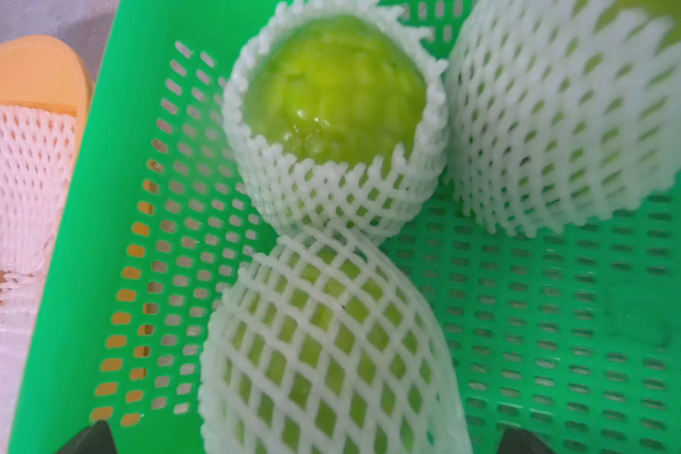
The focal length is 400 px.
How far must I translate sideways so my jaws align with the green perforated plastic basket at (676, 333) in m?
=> right 0.142 meters
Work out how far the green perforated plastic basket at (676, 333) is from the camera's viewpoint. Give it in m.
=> approx. 0.152 meters
